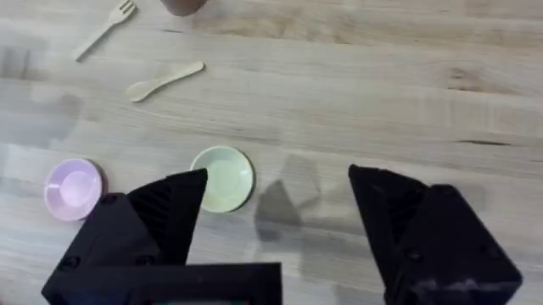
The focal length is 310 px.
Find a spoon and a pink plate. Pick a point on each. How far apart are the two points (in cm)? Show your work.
Spoon: pixel (138, 91), depth ≈ 40.7 cm
Pink plate: pixel (74, 186), depth ≈ 40.0 cm
Gap in the image plane ≈ 14.8 cm
Depth gap = 40.7 − 40.0 = 0.7 cm
Total distance = √(gap in the image plane² + depth gap²) = √(14.8² + 0.7²) = 14.8 cm
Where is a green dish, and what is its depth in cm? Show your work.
Location: (231, 173)
Opposite edges: (215, 147), (234, 209)
Span in the image = √((234 − 215)² + (209 − 147)²) = 65 px
Physical span ≈ 7.8 cm
Distance from the camera = focal length × physical span ÷ span in the image = 310 × 7.8 ÷ 65 = 37.2 cm
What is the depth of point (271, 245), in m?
0.359
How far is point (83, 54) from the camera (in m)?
0.432
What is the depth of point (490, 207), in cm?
33.3
